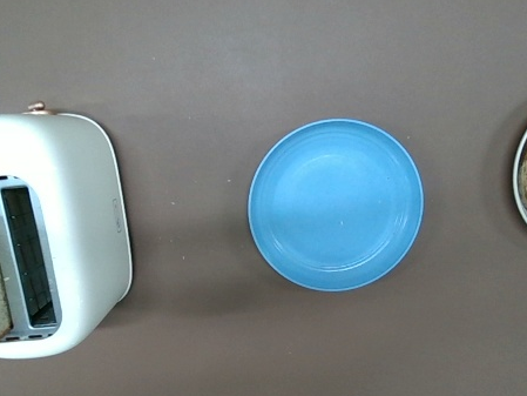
Pushing the white toaster from its left side in the image, would it travel toward the middle or the edge of the photo?
The middle
Turning the image 90 degrees counterclockwise, in which half would the white toaster land, top or bottom?
Bottom
